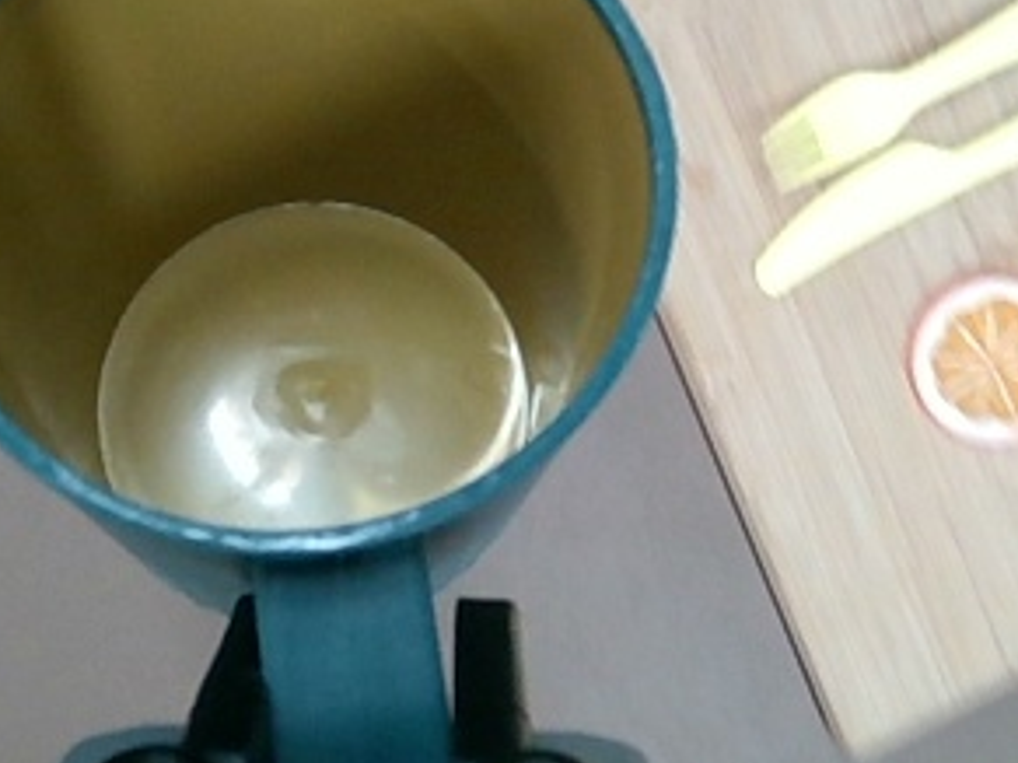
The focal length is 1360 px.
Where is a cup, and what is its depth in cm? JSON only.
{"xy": [257, 36], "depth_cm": 16.3}
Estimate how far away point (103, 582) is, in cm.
44.7
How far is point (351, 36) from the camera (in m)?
0.16
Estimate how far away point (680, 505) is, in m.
0.47
